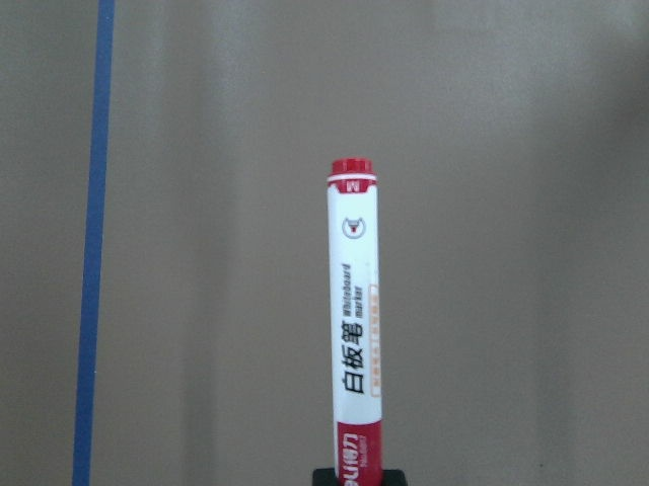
1. Less than 70 centimetres from the camera: is that where the surface at 228,61 is?
yes
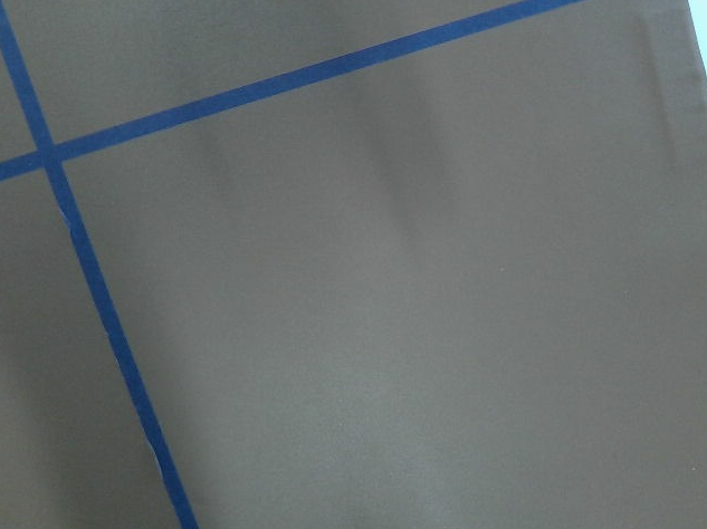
2. Less than 80 centimetres from the camera: is that where the surface at 478,480 is?
yes
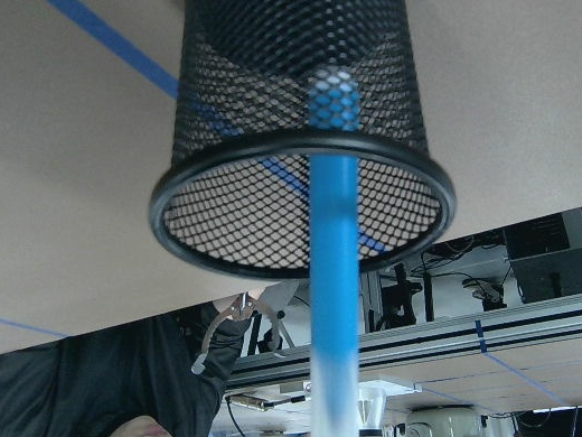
3. Less than 30 centimetres from the camera: is that where the surface at 8,110 is?
yes
